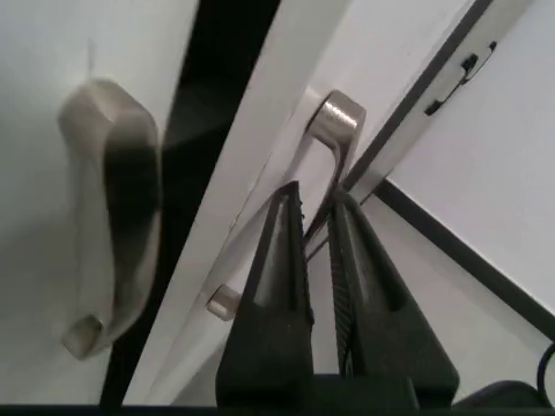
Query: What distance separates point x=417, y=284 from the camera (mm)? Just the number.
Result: 1015
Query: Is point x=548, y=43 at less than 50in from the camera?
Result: yes
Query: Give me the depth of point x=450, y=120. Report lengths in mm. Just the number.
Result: 933
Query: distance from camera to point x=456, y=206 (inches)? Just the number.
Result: 40.0
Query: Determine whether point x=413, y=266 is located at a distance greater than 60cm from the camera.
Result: yes
